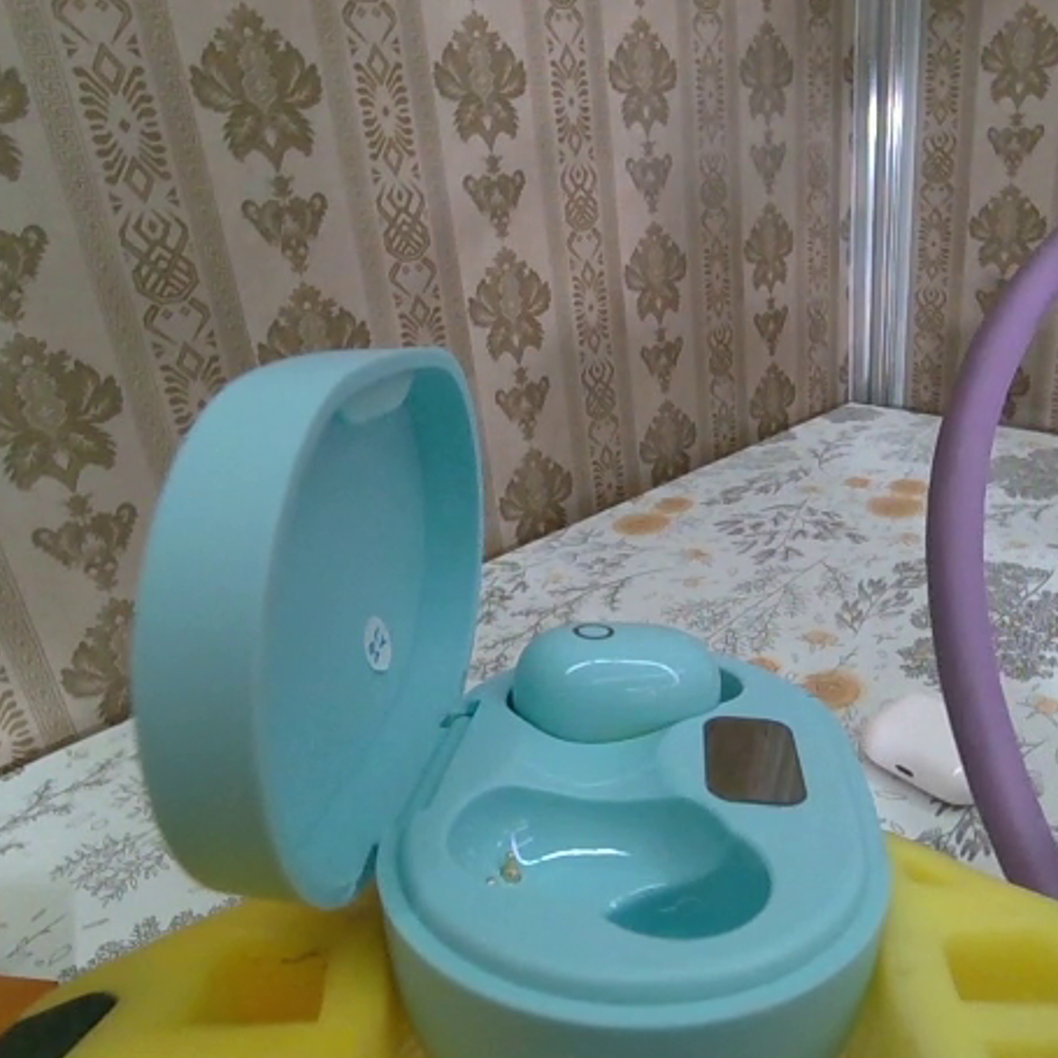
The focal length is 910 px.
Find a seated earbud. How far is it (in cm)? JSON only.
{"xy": [612, 680], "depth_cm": 8.5}
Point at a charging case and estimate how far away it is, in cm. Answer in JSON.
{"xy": [640, 903], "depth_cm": 7.0}
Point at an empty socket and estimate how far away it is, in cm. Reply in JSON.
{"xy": [596, 849], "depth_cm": 7.4}
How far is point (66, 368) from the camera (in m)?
0.43
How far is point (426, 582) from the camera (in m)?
0.10
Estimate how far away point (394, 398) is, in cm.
8.0
